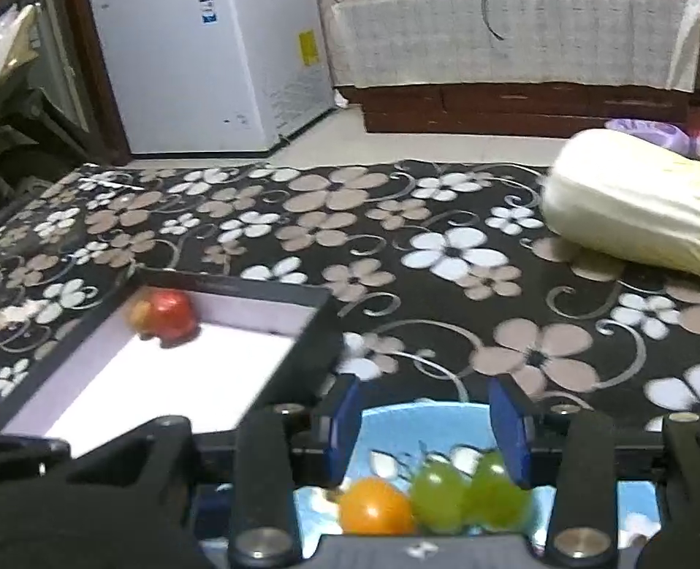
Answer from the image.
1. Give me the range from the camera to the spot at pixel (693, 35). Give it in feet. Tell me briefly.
I'd estimate 3.9 ft.
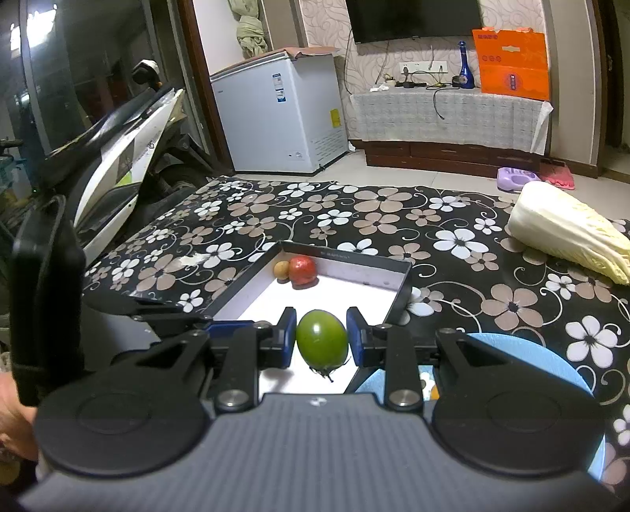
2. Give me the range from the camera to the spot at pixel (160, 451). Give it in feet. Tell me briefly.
I'd estimate 0.1 ft.
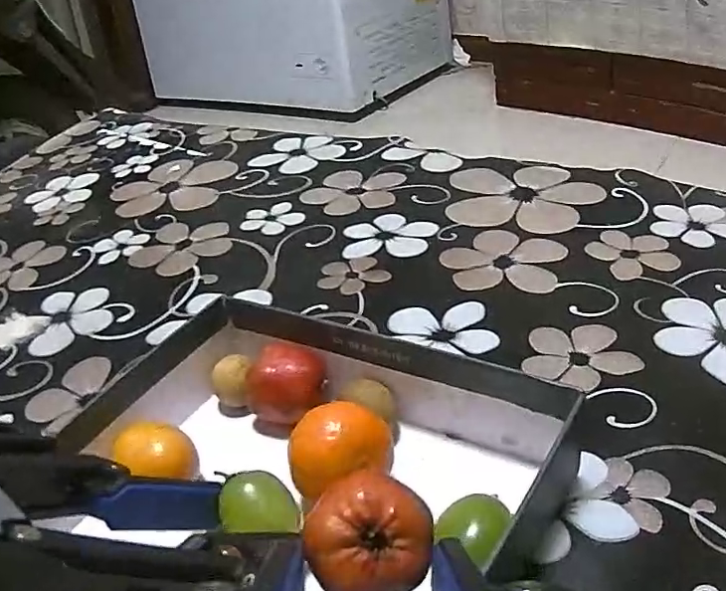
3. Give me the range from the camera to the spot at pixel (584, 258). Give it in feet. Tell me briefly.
I'd estimate 1.3 ft.
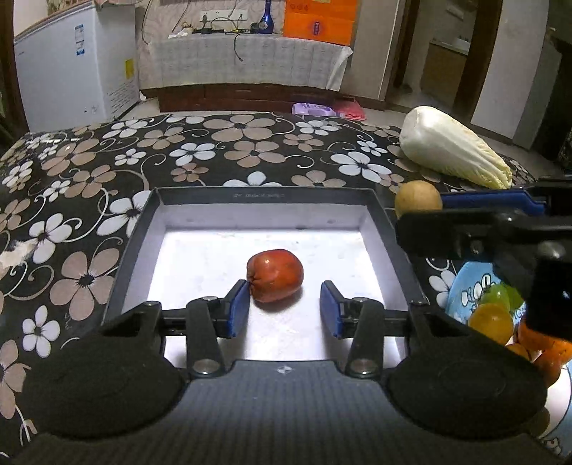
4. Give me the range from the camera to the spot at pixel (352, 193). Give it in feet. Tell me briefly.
I'd estimate 0.7 ft.
